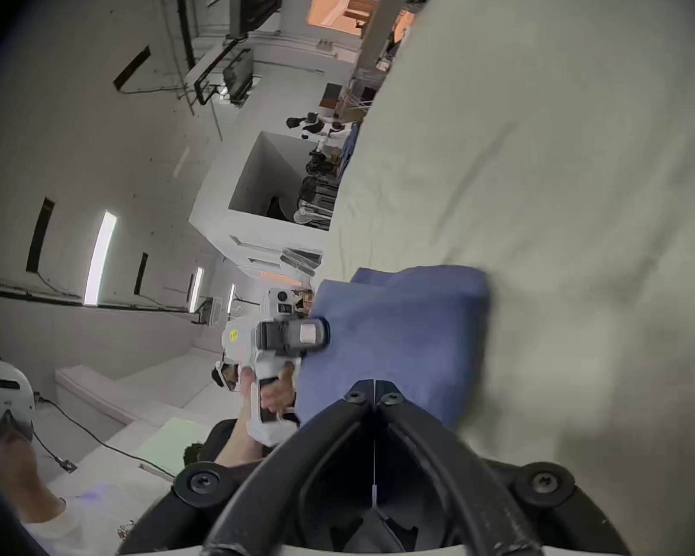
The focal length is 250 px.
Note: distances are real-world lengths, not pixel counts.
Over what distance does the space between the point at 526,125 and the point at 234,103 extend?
6.81 m

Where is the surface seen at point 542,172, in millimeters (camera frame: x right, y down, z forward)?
(103, -57, 95)

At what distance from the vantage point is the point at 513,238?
0.372 ft

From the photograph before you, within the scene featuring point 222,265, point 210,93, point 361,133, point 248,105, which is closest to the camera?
point 361,133

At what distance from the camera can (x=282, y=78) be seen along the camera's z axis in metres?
4.63

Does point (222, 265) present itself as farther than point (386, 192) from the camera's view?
Yes

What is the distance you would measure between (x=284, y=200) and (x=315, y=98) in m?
2.99

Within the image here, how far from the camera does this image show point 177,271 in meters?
7.15

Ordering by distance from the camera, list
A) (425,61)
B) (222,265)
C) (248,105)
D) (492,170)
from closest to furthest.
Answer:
(492,170) < (425,61) < (248,105) < (222,265)

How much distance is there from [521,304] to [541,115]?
0.376 feet

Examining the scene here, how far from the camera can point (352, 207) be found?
2.229 feet

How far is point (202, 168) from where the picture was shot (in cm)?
684.4

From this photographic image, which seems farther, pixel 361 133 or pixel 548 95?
pixel 361 133

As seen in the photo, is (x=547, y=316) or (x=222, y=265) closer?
(x=547, y=316)

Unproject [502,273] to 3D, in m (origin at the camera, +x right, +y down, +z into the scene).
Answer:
(0.085, -0.002, 0.118)

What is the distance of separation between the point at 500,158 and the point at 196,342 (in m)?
9.12

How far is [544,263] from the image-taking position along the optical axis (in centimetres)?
9.1

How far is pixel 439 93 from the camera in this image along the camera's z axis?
9.61 inches

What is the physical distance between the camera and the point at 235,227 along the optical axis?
4.25 meters

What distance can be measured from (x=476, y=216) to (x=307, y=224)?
4695 mm

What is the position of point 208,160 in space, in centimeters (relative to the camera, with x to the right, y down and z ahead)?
(-482.3, -393.7, 698.8)

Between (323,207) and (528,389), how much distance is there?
4.99m

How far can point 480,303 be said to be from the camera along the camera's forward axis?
129 mm
